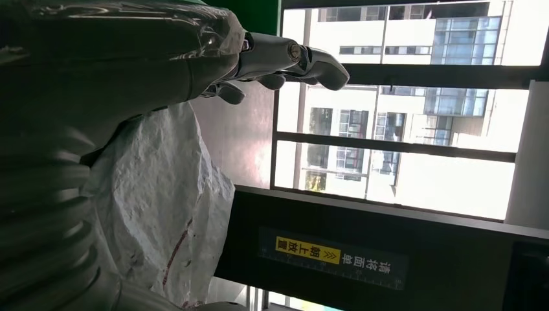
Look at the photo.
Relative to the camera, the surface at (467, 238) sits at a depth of 30.0 cm.
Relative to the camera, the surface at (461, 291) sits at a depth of 30.5 cm.
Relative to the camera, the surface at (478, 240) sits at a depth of 29.7 cm.
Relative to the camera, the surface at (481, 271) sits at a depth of 29.8 cm.
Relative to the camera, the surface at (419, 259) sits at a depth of 31.6 cm.
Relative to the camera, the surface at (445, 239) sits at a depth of 30.7 cm.
